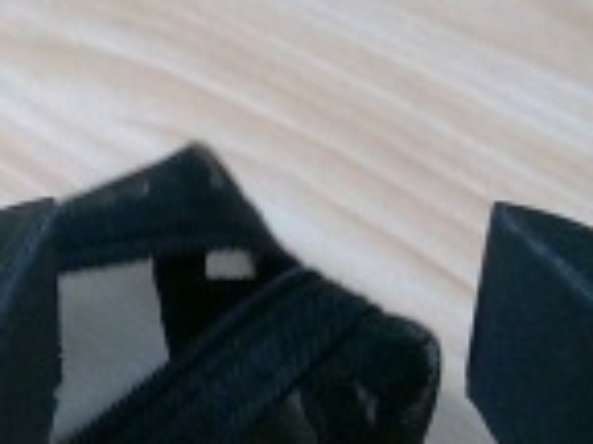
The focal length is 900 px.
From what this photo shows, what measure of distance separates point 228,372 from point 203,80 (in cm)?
15.0

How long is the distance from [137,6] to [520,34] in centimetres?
11.4

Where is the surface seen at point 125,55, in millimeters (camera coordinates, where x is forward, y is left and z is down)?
(259, 51, -49)

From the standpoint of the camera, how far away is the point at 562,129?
0.802 ft

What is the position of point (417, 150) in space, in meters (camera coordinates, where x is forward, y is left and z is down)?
(0.238, -0.030, -0.019)

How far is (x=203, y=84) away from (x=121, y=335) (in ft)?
0.28

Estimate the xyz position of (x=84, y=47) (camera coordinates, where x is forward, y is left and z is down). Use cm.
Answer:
(26.1, 6.3, -5.2)

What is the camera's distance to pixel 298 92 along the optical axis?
0.25 meters

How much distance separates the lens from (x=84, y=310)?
0.659 feet

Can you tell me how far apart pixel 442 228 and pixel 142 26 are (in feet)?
0.37

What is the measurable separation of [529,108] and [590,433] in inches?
6.95

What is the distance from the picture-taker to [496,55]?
0.26m

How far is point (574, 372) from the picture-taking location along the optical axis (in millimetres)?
85

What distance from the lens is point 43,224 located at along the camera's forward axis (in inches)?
3.54

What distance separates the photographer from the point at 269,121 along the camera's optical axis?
0.797ft

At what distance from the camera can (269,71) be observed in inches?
10.07

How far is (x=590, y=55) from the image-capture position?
26.4 cm
